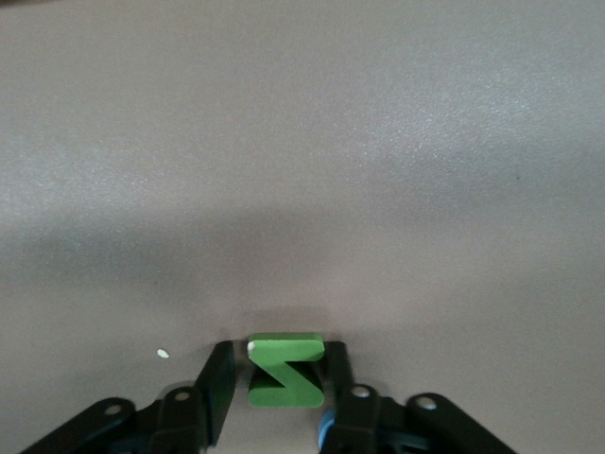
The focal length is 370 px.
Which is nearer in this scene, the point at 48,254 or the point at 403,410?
the point at 403,410

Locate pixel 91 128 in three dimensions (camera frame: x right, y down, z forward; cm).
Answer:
(-8.5, -4.0, 14.5)

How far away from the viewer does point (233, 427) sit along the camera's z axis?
0.524 ft

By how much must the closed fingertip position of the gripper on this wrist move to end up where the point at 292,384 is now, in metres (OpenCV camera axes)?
(0.006, 0.003, -0.016)

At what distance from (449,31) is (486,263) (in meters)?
0.094

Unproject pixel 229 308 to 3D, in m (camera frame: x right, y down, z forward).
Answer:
(-0.032, 0.034, 0.154)

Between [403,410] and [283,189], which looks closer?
[403,410]

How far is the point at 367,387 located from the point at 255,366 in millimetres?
57

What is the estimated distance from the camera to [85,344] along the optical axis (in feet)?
0.509

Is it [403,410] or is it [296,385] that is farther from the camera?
[296,385]

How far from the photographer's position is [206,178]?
5.82 inches

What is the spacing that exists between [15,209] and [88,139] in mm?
42

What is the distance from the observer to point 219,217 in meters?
0.150

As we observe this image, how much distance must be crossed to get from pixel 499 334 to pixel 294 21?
6.07 inches

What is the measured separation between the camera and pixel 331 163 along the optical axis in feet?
0.484

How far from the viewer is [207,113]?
0.476 ft

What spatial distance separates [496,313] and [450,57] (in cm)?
10.7

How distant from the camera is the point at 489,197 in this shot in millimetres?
149

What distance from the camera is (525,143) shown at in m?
0.147

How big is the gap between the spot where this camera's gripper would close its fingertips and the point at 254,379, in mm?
15

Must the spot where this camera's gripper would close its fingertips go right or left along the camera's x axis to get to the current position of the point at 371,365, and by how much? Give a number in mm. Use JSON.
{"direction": "right", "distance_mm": 40}

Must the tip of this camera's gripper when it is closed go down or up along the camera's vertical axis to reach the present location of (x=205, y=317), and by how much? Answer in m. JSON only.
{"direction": "up", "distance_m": 0.022}

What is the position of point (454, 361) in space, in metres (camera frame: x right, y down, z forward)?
(0.065, 0.058, 0.157)

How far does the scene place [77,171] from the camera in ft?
0.482

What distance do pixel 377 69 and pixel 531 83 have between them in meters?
0.062
